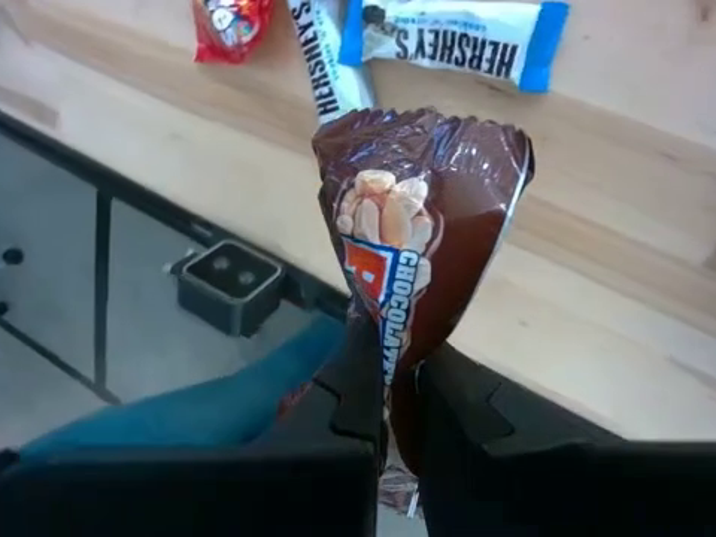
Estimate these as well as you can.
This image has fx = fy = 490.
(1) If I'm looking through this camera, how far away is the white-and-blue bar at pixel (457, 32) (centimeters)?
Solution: 19.5 cm
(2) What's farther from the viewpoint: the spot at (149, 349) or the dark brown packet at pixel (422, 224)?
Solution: The spot at (149, 349)
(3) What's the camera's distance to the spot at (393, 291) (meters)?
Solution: 0.088 m
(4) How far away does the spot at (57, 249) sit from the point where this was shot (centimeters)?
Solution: 179.3 cm
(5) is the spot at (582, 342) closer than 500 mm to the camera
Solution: Yes
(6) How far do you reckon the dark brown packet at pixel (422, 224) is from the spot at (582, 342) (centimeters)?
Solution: 18.9 cm
